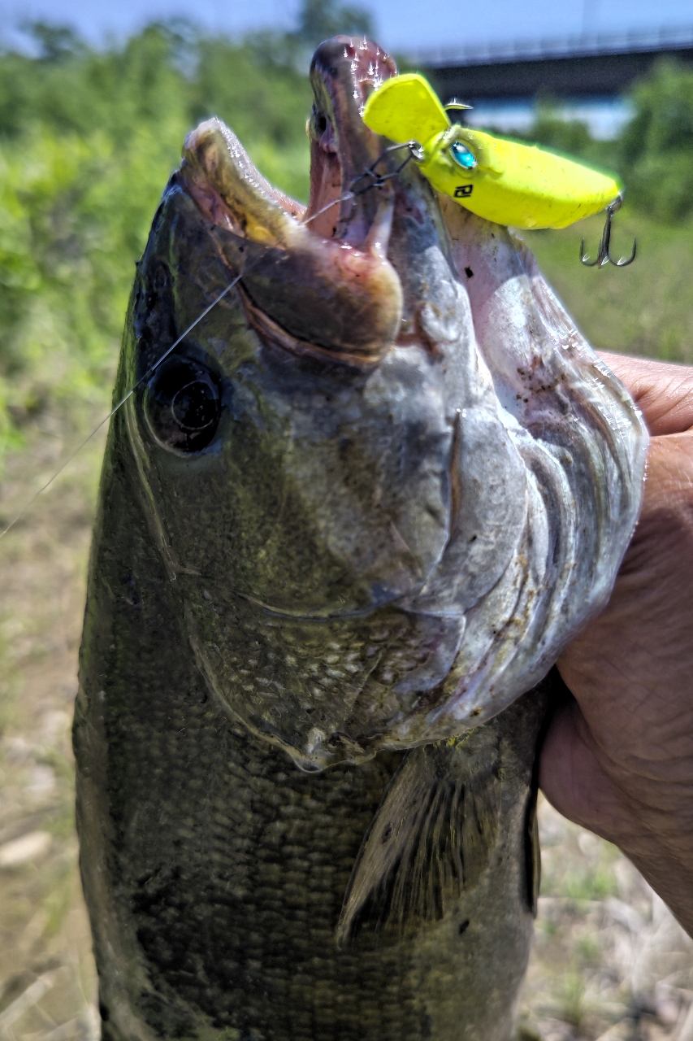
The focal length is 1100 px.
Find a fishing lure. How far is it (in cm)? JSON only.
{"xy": [488, 163], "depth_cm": 19.0}
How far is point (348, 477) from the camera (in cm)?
18.7
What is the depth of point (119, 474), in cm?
22.2
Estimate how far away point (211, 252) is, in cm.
18.7
